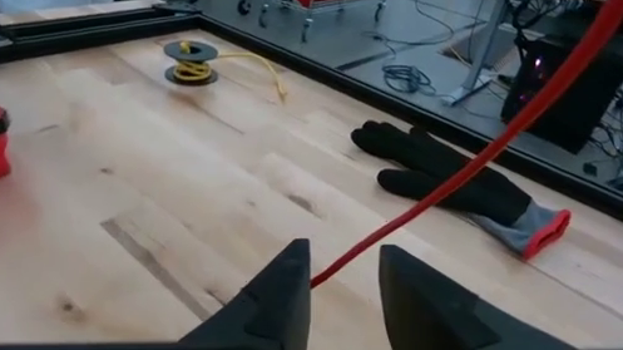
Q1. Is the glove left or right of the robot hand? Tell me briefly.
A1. Right, no doubt.

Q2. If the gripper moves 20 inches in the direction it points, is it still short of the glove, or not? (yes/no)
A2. no

